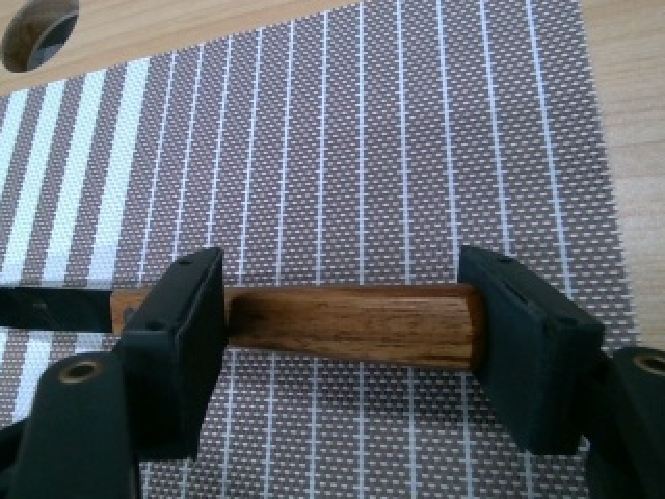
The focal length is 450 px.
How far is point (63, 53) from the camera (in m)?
0.207
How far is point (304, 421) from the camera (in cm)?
12.2
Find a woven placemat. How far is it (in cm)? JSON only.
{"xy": [368, 136], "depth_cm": 14.1}
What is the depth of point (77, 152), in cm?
18.4
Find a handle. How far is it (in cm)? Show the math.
Pixel: (397, 325)
Opposite edges: (229, 327), (483, 327)
Size in pixels = 483 - 229 = 254 px
True size ≈ 5.2 cm
Distance from the camera = focal length · true size / size in pixels = 450 · 5.2 / 254 = 9.2 cm
